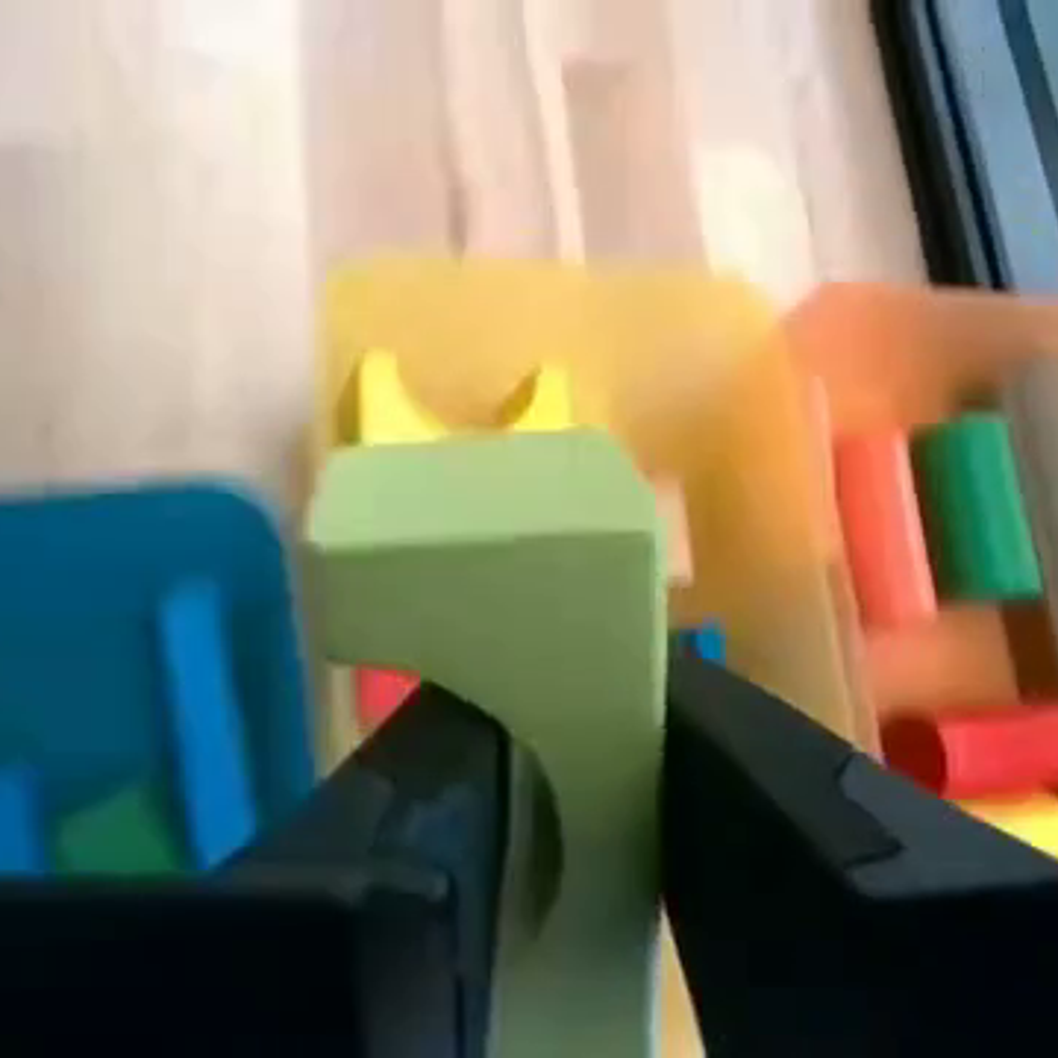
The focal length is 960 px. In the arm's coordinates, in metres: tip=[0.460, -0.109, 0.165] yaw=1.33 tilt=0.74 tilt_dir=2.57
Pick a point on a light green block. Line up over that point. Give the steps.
Light green block: pixel (483, 574)
Going straight down, the gripper lands at: (332, 788)
Offset right in the picture: about -0.019 m (measured parallel to the ground, though from here the point appears right of the landing spot)
Offset up in the picture: about 0.005 m
Picture right, in the arm's axes = (cos(yaw), sin(yaw)) = (cos(1.33), sin(1.33)) = (0.238, 0.971)
Picture up, in the arm's axes = (-sin(yaw), cos(yaw)) = (-0.971, 0.238)
Move = offset right * picture right + offset up * picture up = -0.019 * (0.238, 0.971) + 0.005 * (-0.971, 0.238) = (-0.009, -0.017) m
New position = tip + move = (0.460, -0.109) + (-0.009, -0.017) = (0.451, -0.126) m
Distance to move = sqrt((-0.009)^2 + (-0.017)^2) = 0.019 m
Already lined up (within 0.02 m)? 0.019 < 0.02, so yes
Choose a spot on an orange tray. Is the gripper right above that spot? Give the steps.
Orange tray: pixel (1041, 386)
Going straight down, the gripper lands at: (332, 788)
Offset right in the picture: about 0.227 m
Offset up in the picture: about 0.133 m
Picture right, in the arm's axes = (cos(yaw), sin(yaw)) = (cos(1.33), sin(1.33)) = (0.238, 0.971)
Picture up, in the arm's axes = (-sin(yaw), cos(yaw)) = (-0.971, 0.238)
Move = offset right * picture right + offset up * picture up = 0.227 * (0.238, 0.971) + 0.133 * (-0.971, 0.238) = (-0.075, 0.252) m
New position = tip + move = (0.460, -0.109) + (-0.075, 0.252) = (0.385, 0.143) m
Distance to move = sqrt((-0.075)^2 + 0.252^2) = 0.263 m
Lined up (within 0.02 m)? 0.263 >= 0.02, so no
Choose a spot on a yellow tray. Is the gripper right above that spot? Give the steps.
Yellow tray: pixel (542, 327)
Going straight down, the gripper lands at: (332, 788)
Offset right in the picture: about 0.046 m
Offset up in the picture: about 0.124 m
Picture right, in the arm's axes = (cos(yaw), sin(yaw)) = (cos(1.33), sin(1.33)) = (0.238, 0.971)
Picture up, in the arm's axes = (-sin(yaw), cos(yaw)) = (-0.971, 0.238)
Move = offset right * picture right + offset up * picture up = 0.046 * (0.238, 0.971) + 0.124 * (-0.971, 0.238) = (-0.109, 0.074) m
New position = tip + move = (0.460, -0.109) + (-0.109, 0.074) = (0.351, -0.035) m
Distance to move = sqrt((-0.109)^2 + 0.074^2) = 0.132 m
Lined up (within 0.02 m)? 0.132 >= 0.02, so no
